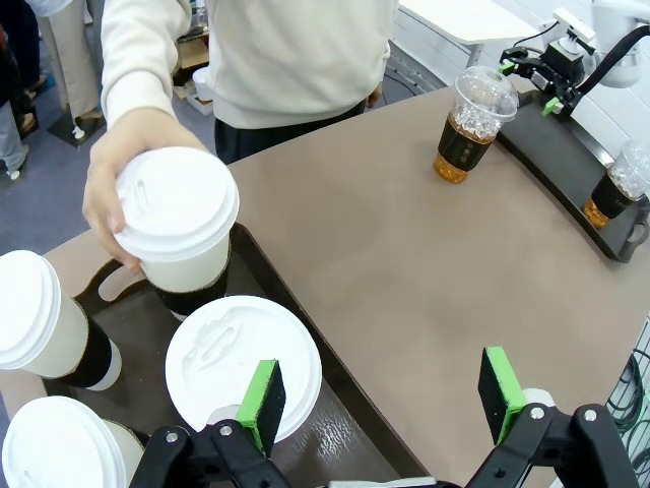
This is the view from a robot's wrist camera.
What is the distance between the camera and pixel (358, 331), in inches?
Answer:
About 15.5 inches.
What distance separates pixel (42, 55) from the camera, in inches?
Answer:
About 79.7 inches.
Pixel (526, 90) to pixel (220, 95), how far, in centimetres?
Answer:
About 68.8 centimetres.
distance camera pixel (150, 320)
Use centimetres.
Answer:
About 36.3 centimetres.
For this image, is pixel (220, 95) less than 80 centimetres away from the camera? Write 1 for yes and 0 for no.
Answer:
1
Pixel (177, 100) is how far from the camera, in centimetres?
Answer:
About 181.6 centimetres.
